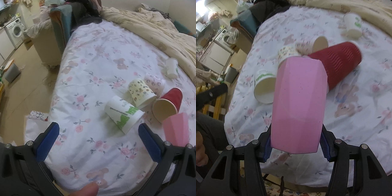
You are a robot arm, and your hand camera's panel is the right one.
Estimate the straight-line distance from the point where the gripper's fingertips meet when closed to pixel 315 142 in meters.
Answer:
0.052

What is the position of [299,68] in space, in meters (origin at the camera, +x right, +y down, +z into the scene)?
(0.005, -0.028, 0.086)

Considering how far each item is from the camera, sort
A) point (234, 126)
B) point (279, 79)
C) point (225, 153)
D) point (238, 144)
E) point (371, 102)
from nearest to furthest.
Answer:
point (225, 153)
point (279, 79)
point (371, 102)
point (238, 144)
point (234, 126)

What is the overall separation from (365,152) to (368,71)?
19.8 centimetres

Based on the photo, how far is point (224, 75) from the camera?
5.566 feet

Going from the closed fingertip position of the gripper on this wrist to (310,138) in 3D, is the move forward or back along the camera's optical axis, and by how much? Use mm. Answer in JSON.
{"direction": "back", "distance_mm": 50}

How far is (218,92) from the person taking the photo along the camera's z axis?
0.112m

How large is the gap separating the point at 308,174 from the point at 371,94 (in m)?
0.213

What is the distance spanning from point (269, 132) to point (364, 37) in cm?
37.6

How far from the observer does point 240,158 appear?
6.3cm

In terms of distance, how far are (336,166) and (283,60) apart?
0.199 metres

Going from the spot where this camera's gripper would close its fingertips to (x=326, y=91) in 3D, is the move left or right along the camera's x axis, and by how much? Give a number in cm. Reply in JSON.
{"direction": "right", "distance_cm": 2.8}

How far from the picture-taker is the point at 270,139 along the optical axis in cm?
8.6

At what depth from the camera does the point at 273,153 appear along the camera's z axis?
17.5 cm

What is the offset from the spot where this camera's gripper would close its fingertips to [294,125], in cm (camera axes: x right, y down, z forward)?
(-0.4, -1.6, -5.0)

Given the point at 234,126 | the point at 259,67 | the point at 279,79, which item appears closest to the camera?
the point at 279,79

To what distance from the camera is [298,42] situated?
21.7 centimetres

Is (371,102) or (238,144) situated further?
(238,144)

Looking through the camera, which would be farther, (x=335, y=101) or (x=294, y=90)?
(x=335, y=101)

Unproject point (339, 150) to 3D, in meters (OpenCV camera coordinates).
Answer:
(0.039, 0.044, 0.063)

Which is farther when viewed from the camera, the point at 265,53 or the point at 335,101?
the point at 265,53

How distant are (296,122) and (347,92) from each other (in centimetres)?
14.6

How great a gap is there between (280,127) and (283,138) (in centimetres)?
1.1

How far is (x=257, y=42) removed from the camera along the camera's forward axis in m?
0.397

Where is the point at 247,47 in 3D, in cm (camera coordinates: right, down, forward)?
(-49.8, -53.6, 78.4)

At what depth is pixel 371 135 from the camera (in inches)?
4.56

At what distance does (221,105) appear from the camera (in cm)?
126.8
